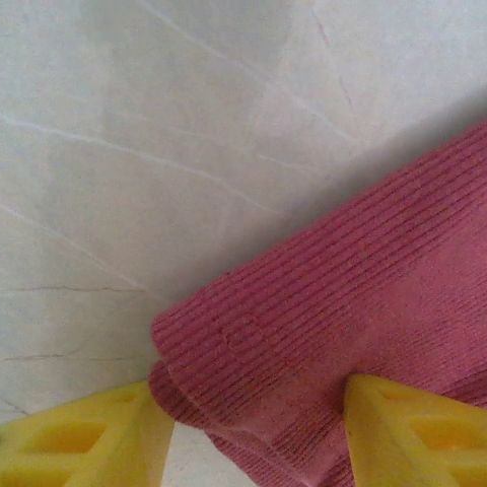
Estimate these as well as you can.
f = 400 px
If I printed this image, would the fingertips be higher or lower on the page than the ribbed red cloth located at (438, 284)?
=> Lower
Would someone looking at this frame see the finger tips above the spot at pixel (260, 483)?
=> Yep
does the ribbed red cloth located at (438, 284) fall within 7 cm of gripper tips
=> Yep
